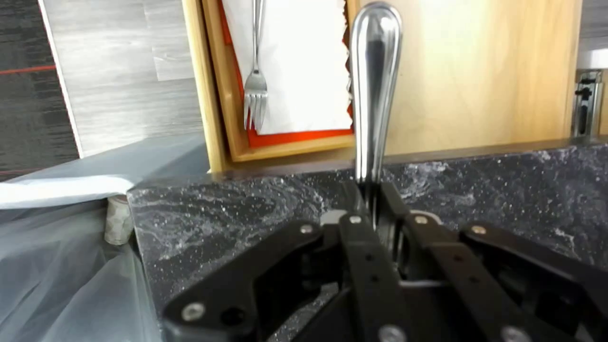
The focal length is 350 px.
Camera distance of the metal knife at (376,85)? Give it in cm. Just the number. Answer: 15.5
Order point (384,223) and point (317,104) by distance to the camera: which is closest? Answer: point (384,223)
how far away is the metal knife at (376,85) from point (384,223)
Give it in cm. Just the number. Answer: 6.3
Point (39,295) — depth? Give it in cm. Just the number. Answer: 65.9
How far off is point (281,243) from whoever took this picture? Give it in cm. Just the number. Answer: 11.2
